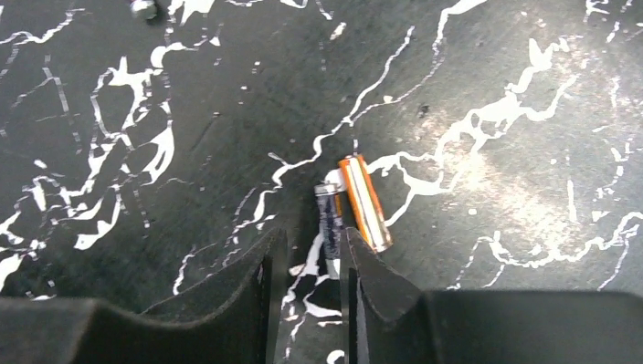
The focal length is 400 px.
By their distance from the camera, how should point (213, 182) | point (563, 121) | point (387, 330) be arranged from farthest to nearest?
point (213, 182) > point (563, 121) > point (387, 330)

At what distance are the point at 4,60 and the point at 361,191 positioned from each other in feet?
0.617

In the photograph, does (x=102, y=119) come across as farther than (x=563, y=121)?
Yes

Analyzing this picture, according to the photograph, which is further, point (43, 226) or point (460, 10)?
point (43, 226)

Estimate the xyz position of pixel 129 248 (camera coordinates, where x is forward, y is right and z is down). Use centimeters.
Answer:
(19.6, -9.5, 3.3)

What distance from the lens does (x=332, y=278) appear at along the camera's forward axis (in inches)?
7.14

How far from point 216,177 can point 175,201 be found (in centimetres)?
2.4

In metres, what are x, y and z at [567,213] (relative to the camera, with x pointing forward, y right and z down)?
(0.165, 0.105, 0.014)

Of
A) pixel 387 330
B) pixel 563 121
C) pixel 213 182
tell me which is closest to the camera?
pixel 387 330

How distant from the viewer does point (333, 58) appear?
175mm

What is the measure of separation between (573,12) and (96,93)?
0.216 metres

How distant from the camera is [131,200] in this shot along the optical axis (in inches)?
7.65

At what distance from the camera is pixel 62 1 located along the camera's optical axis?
0.193 m

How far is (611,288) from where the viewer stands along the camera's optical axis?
0.164 m

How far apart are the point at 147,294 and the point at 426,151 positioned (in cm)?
15.1

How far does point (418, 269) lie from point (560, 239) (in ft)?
0.202

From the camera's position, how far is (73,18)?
19.2 centimetres

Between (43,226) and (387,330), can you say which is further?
(43,226)

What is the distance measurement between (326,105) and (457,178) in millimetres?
66

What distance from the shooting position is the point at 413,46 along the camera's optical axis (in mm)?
170

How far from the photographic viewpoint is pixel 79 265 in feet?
0.659

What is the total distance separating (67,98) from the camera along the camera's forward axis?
7.71 inches

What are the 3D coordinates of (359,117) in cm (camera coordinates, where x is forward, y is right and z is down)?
(17.5, 1.7, -2.9)
